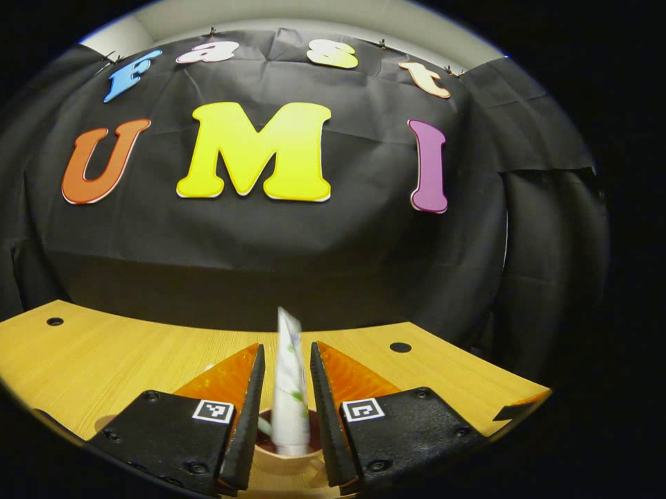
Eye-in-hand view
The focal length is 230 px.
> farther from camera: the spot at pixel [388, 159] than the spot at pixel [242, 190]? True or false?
True
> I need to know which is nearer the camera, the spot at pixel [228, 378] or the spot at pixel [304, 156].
The spot at pixel [228, 378]
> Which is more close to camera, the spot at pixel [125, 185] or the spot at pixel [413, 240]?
The spot at pixel [125, 185]
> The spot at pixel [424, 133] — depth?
~55.5 centimeters
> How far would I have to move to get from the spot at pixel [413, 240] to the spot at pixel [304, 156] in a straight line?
~35.1 centimeters
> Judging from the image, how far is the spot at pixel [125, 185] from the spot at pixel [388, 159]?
~64.9 centimeters
